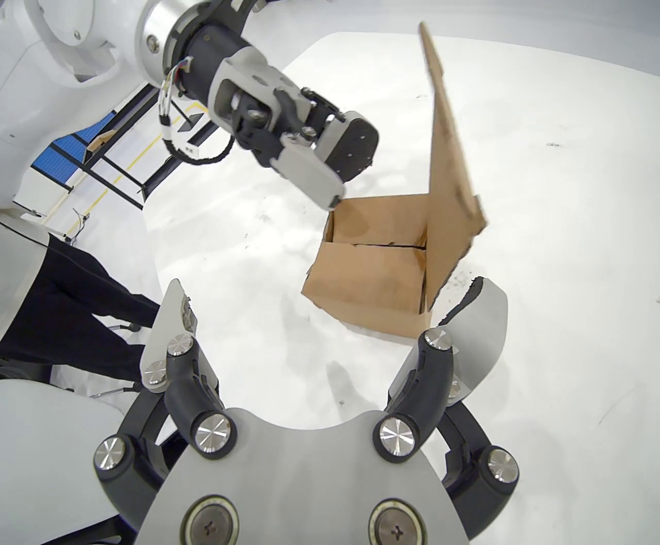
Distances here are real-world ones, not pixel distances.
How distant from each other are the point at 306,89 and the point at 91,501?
0.45 meters

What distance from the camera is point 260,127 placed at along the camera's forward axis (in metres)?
0.15

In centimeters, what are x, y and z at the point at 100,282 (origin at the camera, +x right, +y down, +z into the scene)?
(-67.5, 5.8, 76.7)

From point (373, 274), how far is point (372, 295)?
0.043ft

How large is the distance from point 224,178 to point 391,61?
0.35m

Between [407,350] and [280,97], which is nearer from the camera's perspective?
[280,97]

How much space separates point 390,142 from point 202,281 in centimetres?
31.3

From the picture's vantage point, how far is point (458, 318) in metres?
0.08

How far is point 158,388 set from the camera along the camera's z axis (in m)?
0.08

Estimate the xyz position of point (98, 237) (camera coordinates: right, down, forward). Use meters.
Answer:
(-1.989, -0.245, 2.243)

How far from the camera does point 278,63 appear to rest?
2.06 m

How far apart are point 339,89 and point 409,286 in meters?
0.41

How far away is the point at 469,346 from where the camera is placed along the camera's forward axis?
0.08 metres

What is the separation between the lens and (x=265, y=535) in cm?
4.4

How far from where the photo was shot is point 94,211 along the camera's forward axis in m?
2.61

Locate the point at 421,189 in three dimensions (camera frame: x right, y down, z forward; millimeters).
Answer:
(113, -80, 258)

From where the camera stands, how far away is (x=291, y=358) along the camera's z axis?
240mm

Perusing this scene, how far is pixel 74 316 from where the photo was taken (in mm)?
660

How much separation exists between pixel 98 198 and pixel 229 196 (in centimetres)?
333.0

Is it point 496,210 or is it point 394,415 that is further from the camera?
point 496,210

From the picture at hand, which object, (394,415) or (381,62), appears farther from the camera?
(381,62)

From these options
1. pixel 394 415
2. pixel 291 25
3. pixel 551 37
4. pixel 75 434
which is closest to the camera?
pixel 394 415

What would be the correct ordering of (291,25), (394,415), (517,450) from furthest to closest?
(291,25) → (517,450) → (394,415)
